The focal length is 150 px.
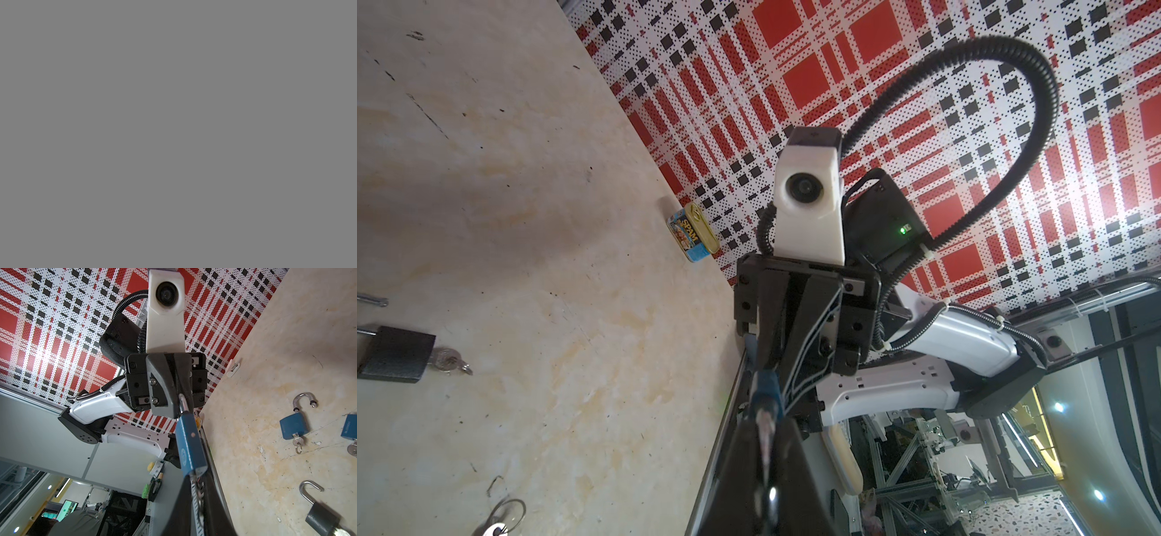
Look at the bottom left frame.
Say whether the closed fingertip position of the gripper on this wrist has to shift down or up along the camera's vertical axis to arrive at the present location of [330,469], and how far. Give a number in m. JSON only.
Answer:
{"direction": "down", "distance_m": 0.048}

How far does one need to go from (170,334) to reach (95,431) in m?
0.381

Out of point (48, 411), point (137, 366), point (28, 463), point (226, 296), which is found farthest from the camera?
point (28, 463)

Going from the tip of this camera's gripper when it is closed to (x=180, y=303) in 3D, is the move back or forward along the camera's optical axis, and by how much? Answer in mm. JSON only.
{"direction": "forward", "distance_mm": 53}

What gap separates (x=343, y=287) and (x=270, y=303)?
0.287 meters

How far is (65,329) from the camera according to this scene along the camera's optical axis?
666 millimetres

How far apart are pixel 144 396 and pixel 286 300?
0.586m

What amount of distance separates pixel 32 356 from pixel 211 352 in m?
0.774

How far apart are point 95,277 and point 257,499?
84.5cm

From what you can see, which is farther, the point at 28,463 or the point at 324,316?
the point at 28,463

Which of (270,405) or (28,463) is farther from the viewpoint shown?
(28,463)

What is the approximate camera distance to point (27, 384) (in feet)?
2.467

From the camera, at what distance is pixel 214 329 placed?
26.53 inches

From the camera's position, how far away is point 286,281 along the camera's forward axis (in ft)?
1.685

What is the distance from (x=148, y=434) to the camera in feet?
1.594

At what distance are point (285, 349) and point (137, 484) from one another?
1055mm

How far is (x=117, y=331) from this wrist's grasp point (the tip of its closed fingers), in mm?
218

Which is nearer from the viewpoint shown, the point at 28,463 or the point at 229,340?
the point at 229,340

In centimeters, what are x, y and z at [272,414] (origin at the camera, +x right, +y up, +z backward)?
(23.1, -2.9, -34.4)

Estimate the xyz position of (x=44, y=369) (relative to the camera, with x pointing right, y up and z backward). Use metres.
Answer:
(-0.580, 0.133, -0.727)

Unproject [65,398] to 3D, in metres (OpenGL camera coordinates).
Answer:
(-0.529, 0.017, -0.778)

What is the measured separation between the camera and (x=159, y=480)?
84.9 cm

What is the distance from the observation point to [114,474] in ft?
3.255

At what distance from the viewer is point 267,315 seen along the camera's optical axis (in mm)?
544

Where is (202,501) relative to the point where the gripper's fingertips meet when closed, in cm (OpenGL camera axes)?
(0.2, 0.2, 2.0)

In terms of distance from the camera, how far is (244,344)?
0.620 metres

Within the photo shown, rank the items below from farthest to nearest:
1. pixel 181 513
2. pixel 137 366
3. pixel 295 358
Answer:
pixel 295 358
pixel 137 366
pixel 181 513
